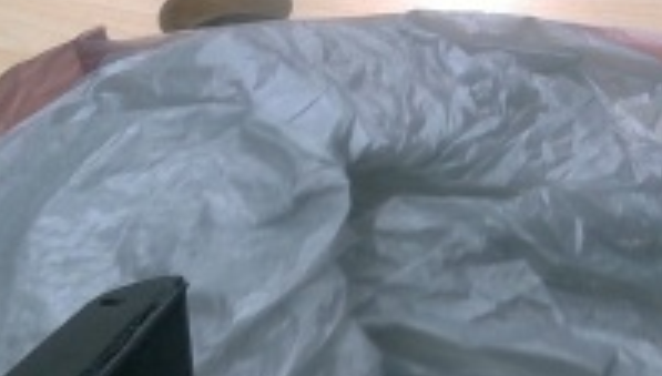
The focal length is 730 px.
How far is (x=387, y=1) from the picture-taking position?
0.907 feet

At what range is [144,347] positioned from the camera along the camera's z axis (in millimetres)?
83

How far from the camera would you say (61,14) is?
28.6cm

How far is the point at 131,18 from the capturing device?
28.2 cm

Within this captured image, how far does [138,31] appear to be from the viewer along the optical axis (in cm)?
27.6

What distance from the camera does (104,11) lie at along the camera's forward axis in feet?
0.94

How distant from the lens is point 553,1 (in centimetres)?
26.9
